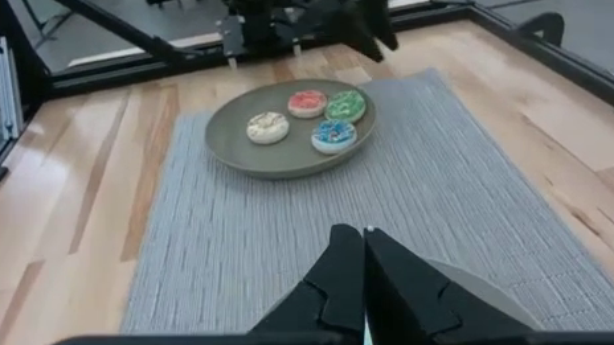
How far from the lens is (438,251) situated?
1.117ft

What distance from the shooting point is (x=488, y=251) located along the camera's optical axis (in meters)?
0.334

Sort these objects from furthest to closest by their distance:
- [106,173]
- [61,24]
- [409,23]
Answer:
[61,24]
[409,23]
[106,173]

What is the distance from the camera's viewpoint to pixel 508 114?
0.484 meters

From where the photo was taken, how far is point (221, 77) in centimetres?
67.0

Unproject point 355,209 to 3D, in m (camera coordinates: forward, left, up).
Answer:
(0.394, -0.045, -0.034)

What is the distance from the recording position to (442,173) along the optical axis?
41.7 centimetres

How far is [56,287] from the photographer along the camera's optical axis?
36.6 centimetres

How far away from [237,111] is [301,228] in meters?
0.221

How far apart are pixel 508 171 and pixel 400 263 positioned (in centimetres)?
36.9

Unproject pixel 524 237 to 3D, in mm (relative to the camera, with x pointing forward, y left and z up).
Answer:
(341, -176, -52)

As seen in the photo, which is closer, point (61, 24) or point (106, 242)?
point (106, 242)

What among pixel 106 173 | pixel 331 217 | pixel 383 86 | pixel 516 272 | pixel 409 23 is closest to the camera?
pixel 516 272

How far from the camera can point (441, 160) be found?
1.424 ft

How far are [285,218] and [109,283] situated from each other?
0.515 ft

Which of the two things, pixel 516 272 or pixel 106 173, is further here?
pixel 106 173

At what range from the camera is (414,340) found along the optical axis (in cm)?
6.4

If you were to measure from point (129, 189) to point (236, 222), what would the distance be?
14.4 centimetres

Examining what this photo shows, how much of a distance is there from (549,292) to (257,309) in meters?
0.211

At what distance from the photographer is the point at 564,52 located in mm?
557

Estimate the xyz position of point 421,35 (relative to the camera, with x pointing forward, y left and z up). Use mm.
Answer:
(702, -190, 228)

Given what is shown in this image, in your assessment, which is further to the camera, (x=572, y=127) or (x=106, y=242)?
(x=572, y=127)

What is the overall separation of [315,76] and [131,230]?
1.126 feet
